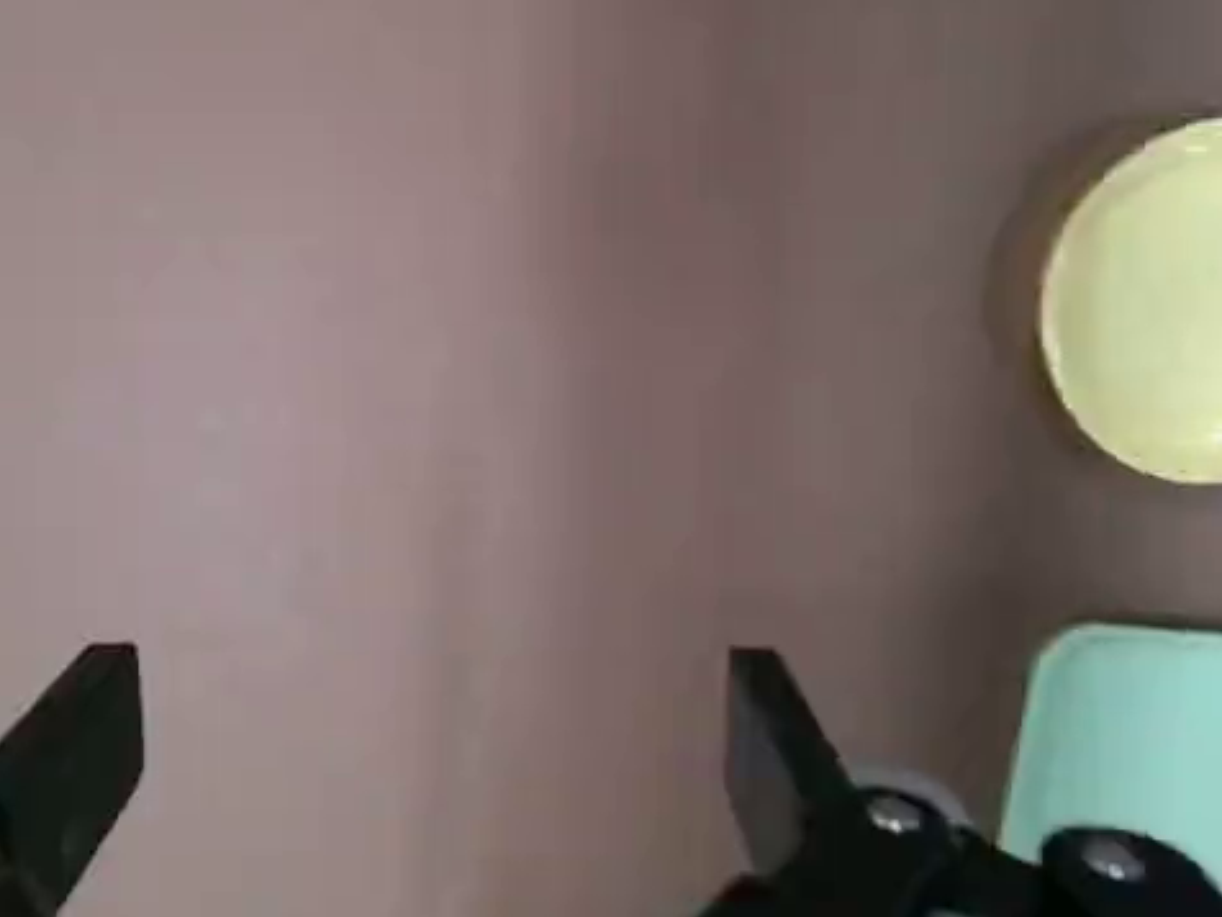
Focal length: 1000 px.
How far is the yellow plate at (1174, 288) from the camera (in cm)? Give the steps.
Physical size ~ 17.9 cm
Edges: (1174, 132), (1174, 479)
Apparent size = 479 - 132 = 347 px
Depth = focal length * physical size / apparent size = 1000 * 17.9 / 347 = 51.6 cm
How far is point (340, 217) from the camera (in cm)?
49.9
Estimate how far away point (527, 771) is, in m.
0.548
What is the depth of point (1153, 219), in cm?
50.4
